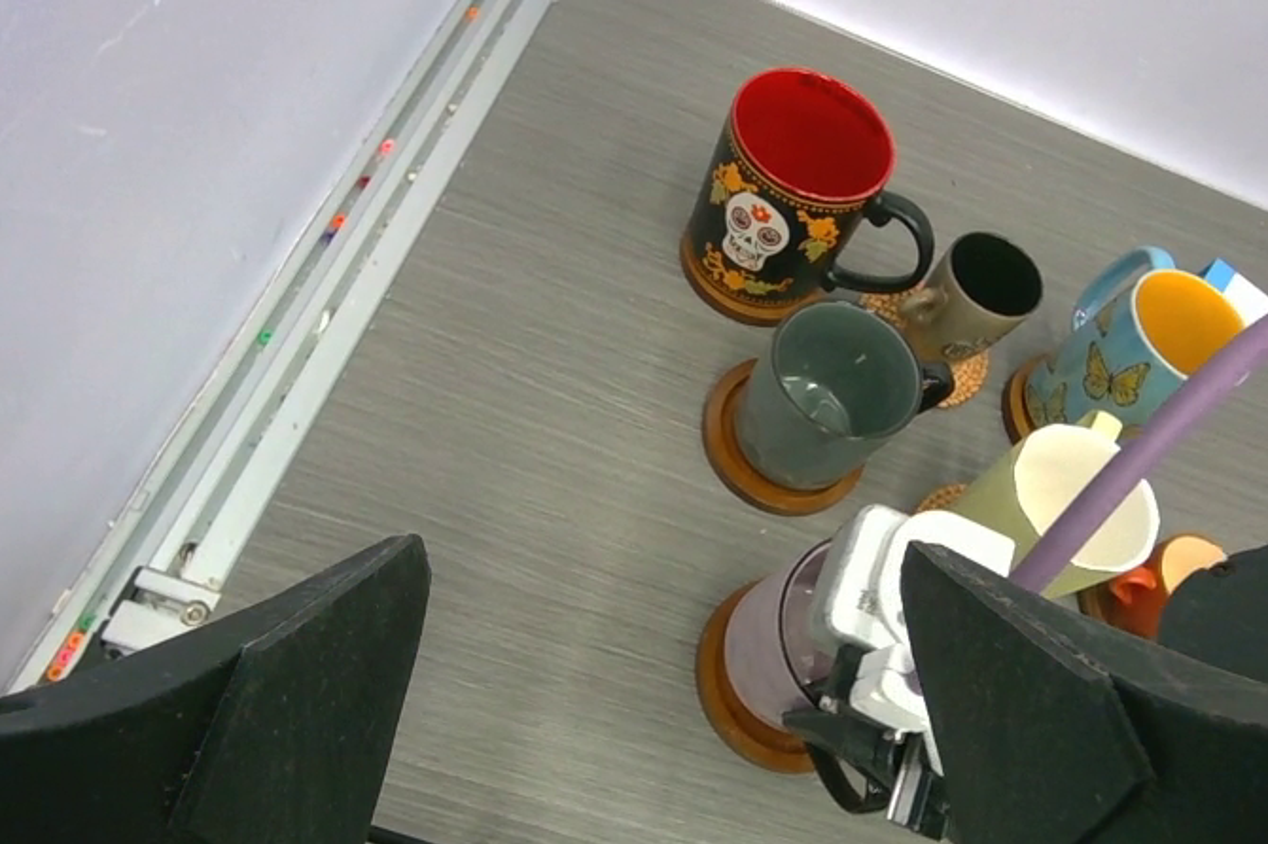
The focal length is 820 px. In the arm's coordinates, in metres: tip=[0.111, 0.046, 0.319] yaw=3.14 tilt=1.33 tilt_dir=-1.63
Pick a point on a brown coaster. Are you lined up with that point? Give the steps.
Brown coaster: at (786, 502)
Where the gripper would land if lowered vertically: (533, 750)
Offset right in the picture ≈ 0.143 m
Offset up in the picture ≈ 0.146 m
Picture right, in the arm's axes = (cos(yaw), sin(yaw)) = (cos(3.14), sin(3.14)) = (-1.000, 0.002)
Picture up, in the arm's axes = (-sin(yaw), cos(yaw)) = (-0.002, -1.000)
Move = offset right × picture right + offset up × picture up = 0.143 × (-1.000, 0.002) + 0.146 × (-0.002, -1.000) = (-0.143, -0.146) m
Target = tip + move = (0.111, 0.046) + (-0.143, -0.146) = (-0.032, -0.100) m
Distance to move = √((-0.143)² + (-0.146)²) = 0.204 m
Lined up (within 0.02 m)? 0.204 ≥ 0.02, so no
